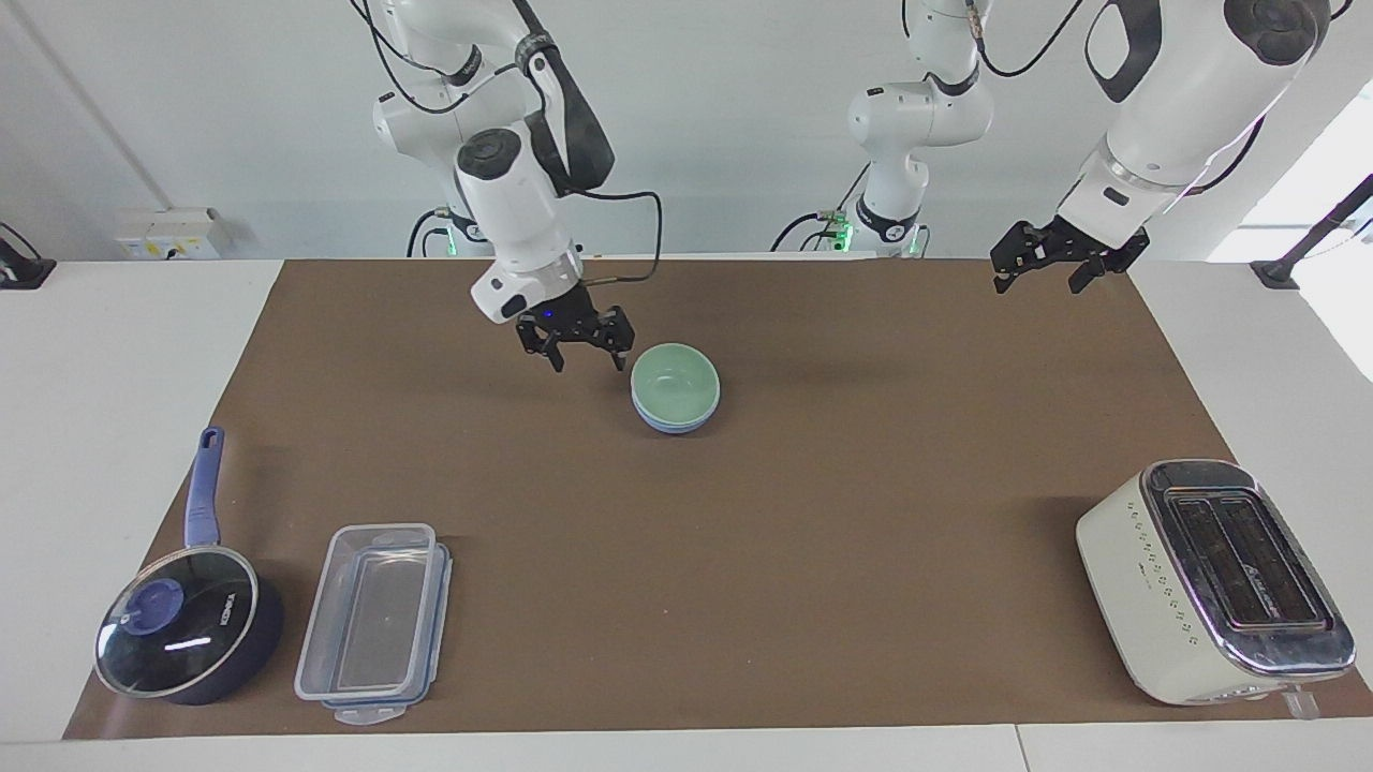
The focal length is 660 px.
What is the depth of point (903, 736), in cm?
78.4
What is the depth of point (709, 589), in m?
0.885
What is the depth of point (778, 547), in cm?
92.1
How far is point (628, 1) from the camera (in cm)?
146.4
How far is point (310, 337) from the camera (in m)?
1.118
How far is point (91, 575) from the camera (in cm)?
87.7
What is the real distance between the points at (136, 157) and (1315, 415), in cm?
261.6
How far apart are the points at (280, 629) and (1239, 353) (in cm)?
155.9
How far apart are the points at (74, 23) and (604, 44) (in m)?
1.149
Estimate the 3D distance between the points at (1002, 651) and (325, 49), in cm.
178.4
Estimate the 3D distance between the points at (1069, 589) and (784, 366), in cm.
51.8
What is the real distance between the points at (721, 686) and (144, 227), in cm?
204.0
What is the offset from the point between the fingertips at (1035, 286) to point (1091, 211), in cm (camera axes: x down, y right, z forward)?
-3.7, -5.5, -19.7
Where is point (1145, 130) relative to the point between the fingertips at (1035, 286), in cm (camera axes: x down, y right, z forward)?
-9.7, -3.0, -23.0
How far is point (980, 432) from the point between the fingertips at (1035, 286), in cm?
31.9
